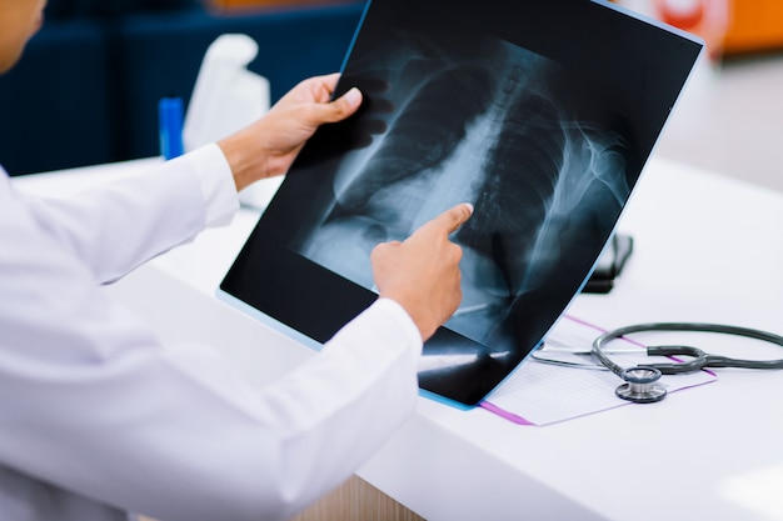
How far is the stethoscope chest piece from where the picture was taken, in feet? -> 5.5
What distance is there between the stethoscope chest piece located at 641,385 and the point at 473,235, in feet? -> 0.8
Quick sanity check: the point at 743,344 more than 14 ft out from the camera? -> nope
